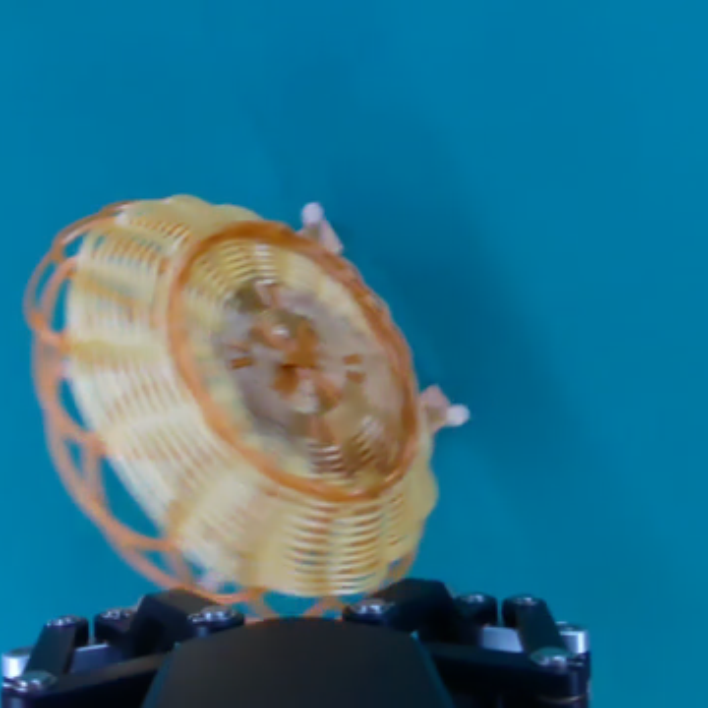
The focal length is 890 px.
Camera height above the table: 0.494 meters
